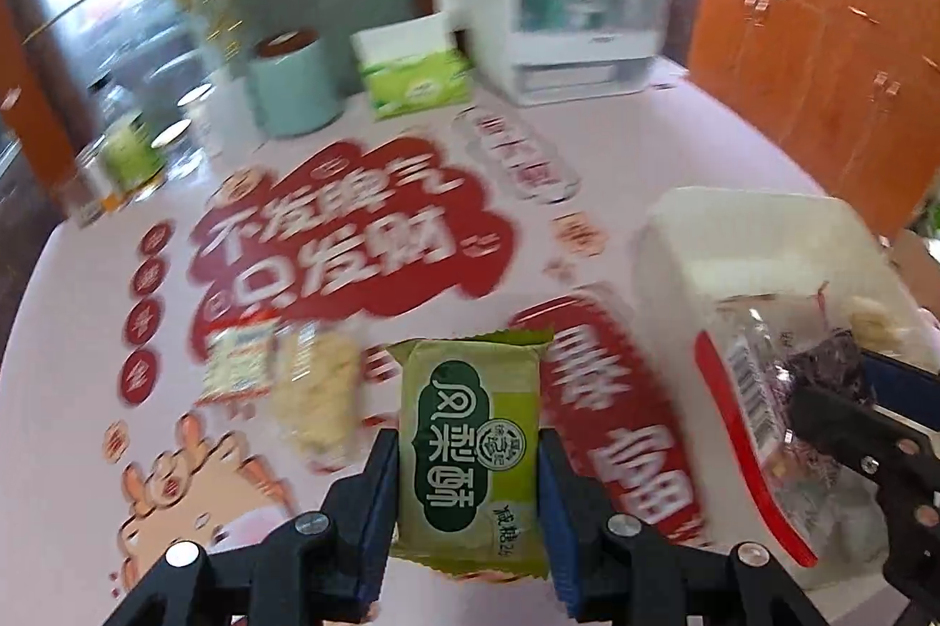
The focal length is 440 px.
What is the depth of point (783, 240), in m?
0.337
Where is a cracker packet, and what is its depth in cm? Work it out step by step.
Location: (469, 394)
Edge pixels: (400, 451), (536, 454)
Size in the image = sqrt((536 - 400)^2 + (454 - 451)^2) = 136 px
Real size: about 3.3 cm
Depth = focal length * real size / size in the image = 440 * 3.3 / 136 = 10.7 cm
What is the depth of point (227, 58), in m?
0.475
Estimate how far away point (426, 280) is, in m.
0.366
